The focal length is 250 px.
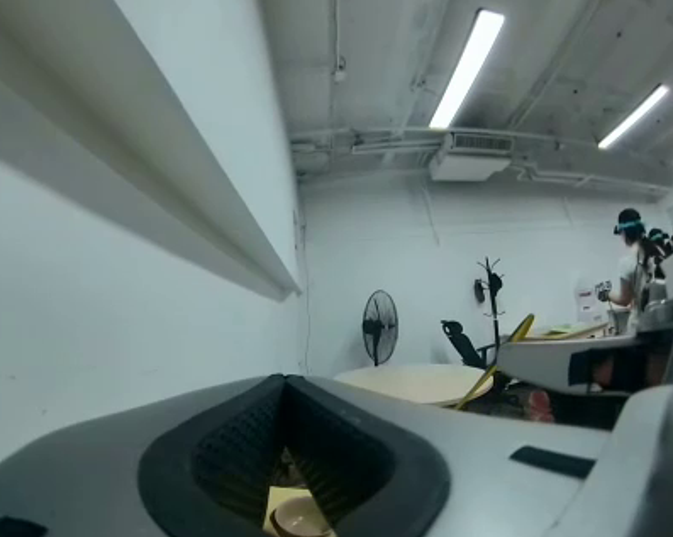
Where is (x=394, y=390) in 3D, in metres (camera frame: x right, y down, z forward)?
(0.322, 0.644, 1.325)

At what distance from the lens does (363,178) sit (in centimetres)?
363.2

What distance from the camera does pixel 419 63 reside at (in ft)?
6.171

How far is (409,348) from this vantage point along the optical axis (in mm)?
3137

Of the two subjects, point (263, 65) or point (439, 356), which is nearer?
point (263, 65)

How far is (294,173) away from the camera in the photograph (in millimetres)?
2948

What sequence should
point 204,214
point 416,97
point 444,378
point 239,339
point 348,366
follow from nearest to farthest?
point 204,214 < point 239,339 < point 444,378 < point 416,97 < point 348,366

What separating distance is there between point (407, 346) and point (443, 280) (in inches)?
38.06

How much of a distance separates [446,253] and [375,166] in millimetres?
1559

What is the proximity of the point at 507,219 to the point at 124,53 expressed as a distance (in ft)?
14.789

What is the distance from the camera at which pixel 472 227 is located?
3.566 meters

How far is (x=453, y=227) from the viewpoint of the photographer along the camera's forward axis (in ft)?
11.623

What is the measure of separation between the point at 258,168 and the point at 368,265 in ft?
8.515

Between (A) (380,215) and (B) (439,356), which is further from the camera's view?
(A) (380,215)

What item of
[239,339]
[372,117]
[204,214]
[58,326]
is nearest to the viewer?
[58,326]

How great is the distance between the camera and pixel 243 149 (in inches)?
25.27

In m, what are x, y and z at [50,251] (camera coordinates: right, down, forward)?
(-0.359, -0.017, 0.199)

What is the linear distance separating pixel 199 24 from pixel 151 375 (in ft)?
2.358

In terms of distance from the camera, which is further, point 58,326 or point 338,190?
point 338,190

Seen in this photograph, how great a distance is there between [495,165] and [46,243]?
4.168 metres

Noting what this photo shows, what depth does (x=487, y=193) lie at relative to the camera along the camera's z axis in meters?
3.727

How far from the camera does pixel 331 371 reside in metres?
2.980

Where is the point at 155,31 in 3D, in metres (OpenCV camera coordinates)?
(-0.212, -0.308, 0.195)
